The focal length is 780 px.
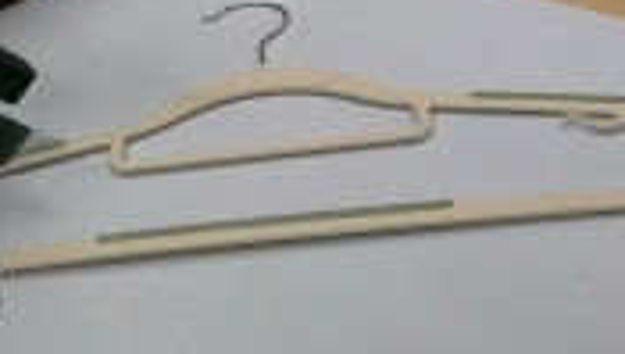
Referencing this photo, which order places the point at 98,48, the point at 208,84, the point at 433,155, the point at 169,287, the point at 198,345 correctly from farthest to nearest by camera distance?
the point at 98,48
the point at 208,84
the point at 433,155
the point at 169,287
the point at 198,345

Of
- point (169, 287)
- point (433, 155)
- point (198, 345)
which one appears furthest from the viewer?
point (433, 155)

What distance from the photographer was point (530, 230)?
31.8cm

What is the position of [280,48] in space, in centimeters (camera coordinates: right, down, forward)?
(-1.9, -7.3, 43.6)

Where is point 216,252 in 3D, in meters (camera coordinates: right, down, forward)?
(-0.040, 0.030, 0.321)

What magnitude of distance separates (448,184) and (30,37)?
280mm

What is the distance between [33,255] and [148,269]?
0.164ft

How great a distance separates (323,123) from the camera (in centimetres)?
38.2

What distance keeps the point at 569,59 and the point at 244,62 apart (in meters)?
0.172

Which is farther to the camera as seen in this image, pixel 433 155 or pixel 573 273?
pixel 433 155

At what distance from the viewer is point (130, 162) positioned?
36.4 cm

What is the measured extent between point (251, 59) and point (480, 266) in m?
0.187

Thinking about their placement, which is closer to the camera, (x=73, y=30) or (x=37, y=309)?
(x=37, y=309)

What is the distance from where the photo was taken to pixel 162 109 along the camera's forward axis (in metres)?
0.396

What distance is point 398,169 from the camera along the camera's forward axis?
0.352 metres

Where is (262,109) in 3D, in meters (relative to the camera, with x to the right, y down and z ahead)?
(-0.026, -0.035, 0.394)

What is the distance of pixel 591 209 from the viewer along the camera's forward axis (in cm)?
32.1

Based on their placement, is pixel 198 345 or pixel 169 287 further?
pixel 169 287

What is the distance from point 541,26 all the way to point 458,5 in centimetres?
5.1

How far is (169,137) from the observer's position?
0.382 meters

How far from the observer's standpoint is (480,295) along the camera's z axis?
296 millimetres

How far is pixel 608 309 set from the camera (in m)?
0.287

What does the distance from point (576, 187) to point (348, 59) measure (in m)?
0.144
